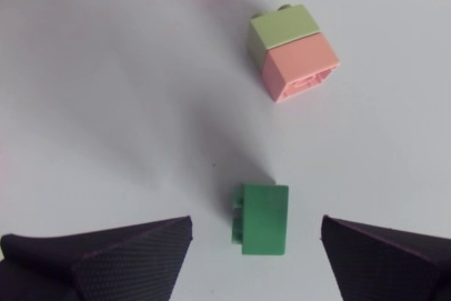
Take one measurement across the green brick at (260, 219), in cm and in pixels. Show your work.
True size ≈ 3.1 cm
Edge pixels: (260, 184), (260, 254)
Size in the image = 254 - 184 = 70 px
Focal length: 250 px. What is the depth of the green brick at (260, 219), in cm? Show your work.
Distance = focal length · true size / size in the image = 250 · 3.1 / 70 = 11.1 cm
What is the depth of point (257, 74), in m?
0.141
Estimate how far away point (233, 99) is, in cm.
13.9
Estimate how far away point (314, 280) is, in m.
0.136
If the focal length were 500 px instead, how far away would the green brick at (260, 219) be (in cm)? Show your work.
Distance = focal length · true size / size in the image = 500 · 3.1 / 70 = 22.1 cm
